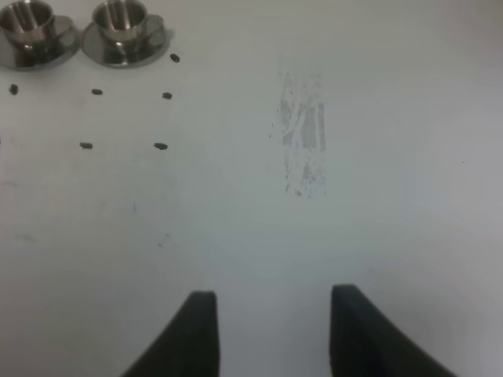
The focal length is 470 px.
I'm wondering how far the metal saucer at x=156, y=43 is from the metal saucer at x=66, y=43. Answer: 3.9 in
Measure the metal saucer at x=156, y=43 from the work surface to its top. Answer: 0.7 in
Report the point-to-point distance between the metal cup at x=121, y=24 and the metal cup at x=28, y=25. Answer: 4.0 in
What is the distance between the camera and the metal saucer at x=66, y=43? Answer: 20.9 in
